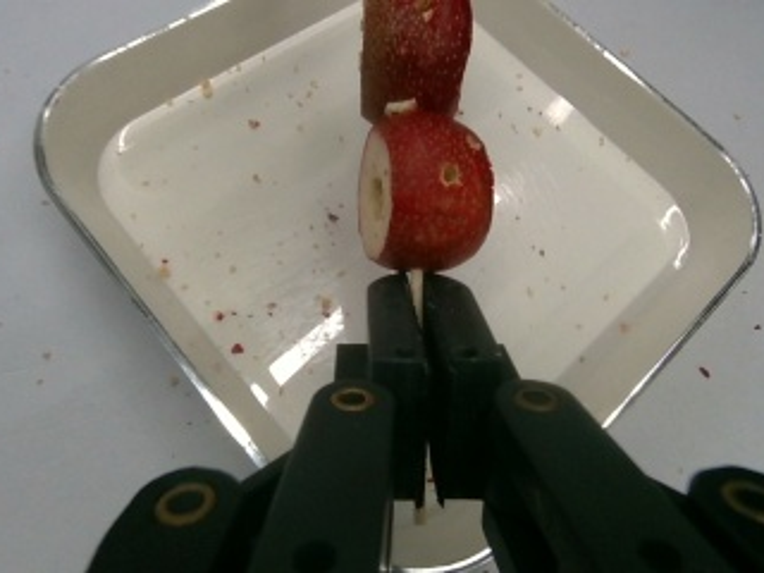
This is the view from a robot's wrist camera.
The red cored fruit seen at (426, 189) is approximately 27 mm in width.
